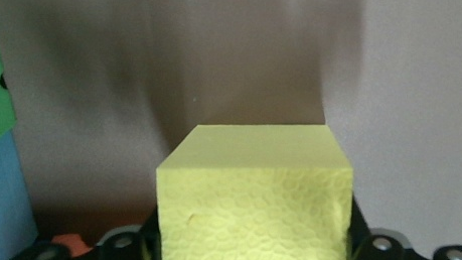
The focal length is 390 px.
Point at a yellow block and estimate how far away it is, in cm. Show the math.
Location: (254, 199)
Edges: (159, 218), (349, 218)
Size in pixels = 349 − 159 = 190 px
True size ≈ 5.9 cm
Depth = focal length × true size ÷ size in pixels = 390 × 5.9 ÷ 190 = 12.1 cm
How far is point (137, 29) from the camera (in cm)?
15.5
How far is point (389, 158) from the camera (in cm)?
19.1
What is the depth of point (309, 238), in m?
0.122
